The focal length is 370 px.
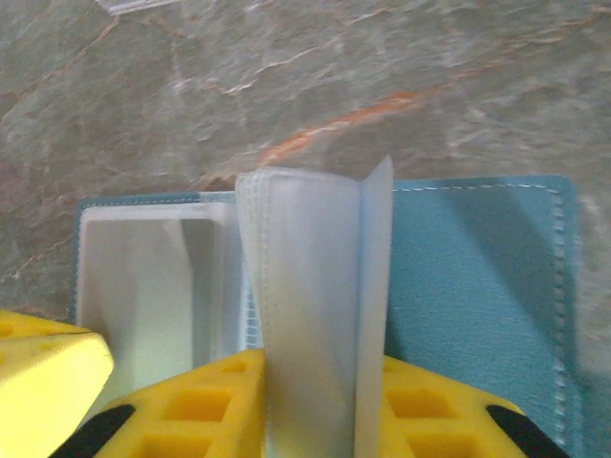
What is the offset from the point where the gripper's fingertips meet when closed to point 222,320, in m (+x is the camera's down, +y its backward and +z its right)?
(-0.006, -0.021, -0.027)

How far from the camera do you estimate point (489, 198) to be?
10.0 centimetres

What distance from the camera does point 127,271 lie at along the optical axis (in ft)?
0.42

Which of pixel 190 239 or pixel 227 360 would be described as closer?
pixel 227 360

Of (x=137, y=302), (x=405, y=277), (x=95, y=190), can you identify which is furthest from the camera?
(x=95, y=190)

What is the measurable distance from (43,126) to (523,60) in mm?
191

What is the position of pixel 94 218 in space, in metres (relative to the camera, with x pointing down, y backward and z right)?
(-0.003, -0.140, -0.081)

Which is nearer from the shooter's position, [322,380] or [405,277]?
[322,380]

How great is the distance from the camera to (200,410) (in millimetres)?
72

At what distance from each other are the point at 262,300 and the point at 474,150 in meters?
0.07

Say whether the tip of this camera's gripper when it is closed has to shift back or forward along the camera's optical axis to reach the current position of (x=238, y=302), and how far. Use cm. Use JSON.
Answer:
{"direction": "forward", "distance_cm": 2.0}

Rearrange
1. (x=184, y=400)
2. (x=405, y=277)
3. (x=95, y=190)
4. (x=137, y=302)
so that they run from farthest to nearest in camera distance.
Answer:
(x=95, y=190)
(x=137, y=302)
(x=405, y=277)
(x=184, y=400)

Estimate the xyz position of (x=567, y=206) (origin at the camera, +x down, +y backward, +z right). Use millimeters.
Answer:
(-5, -93, 65)

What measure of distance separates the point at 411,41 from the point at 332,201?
6.5 centimetres

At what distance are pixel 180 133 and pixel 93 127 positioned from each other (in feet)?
0.15

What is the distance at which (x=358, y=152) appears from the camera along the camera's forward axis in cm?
11.4

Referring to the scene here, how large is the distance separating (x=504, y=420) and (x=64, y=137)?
18.5cm

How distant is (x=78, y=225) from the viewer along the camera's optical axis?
0.15 m

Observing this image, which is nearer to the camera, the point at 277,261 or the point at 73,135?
the point at 277,261

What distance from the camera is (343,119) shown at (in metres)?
0.12

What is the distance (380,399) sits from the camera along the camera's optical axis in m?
0.07

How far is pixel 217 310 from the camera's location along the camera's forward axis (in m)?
0.12

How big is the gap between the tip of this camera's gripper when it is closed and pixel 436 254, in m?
0.04

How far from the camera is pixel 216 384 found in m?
0.07

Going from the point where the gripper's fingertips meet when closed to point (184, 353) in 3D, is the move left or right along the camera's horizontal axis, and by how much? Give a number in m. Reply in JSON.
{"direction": "left", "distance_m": 0.039}

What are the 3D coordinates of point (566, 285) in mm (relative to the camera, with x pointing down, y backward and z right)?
(15, -91, 63)
